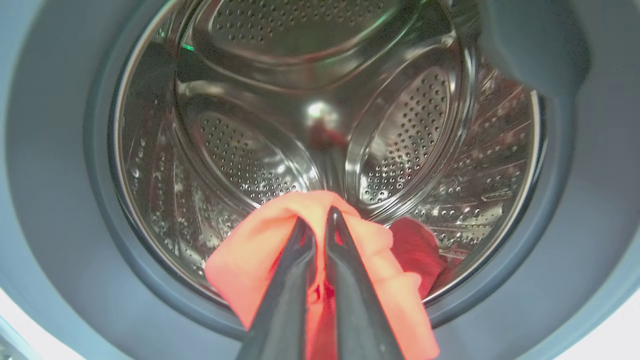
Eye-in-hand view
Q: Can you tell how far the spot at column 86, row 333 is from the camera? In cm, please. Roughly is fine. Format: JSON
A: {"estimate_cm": 13}
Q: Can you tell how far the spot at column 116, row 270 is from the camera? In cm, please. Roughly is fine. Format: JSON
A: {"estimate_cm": 17}
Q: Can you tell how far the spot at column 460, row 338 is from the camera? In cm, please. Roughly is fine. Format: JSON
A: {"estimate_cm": 19}
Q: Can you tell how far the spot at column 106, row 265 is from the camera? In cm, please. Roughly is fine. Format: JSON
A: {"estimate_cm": 16}
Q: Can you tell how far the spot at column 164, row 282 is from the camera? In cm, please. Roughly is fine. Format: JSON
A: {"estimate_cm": 22}
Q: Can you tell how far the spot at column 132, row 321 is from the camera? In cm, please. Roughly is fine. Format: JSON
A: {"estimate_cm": 17}
